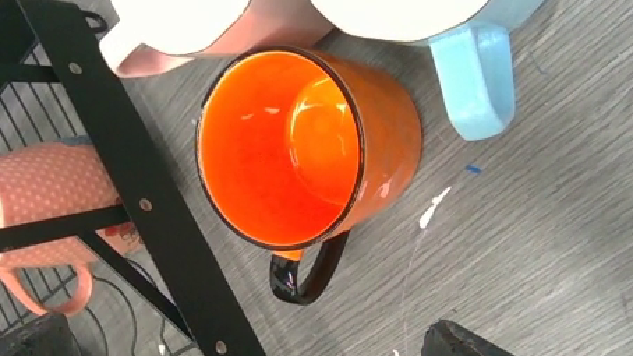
Input: The orange cup at [307, 147] is where the pale pink mug at [45, 182] has to end up. Which way does it move, left or right?
Output: right
Input: Does the gripper overshoot the orange cup at [307, 147] with its fingertips when it advances 10cm in its pointing direction?
Output: no
